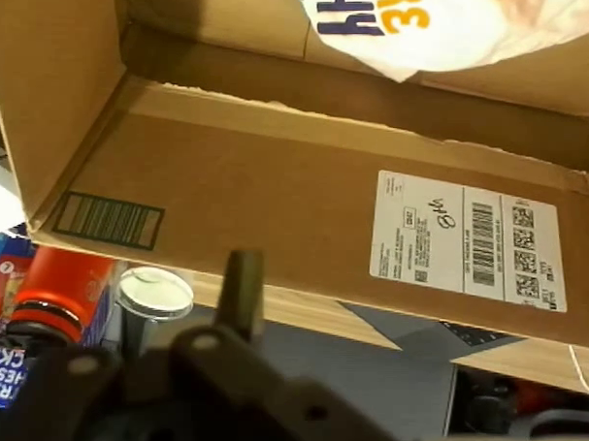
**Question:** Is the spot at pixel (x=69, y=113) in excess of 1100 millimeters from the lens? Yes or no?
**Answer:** No.

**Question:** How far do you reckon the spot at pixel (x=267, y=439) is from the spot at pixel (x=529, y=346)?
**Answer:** 1036 millimeters.

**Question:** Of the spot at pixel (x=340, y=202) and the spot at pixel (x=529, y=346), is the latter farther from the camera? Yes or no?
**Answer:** Yes.

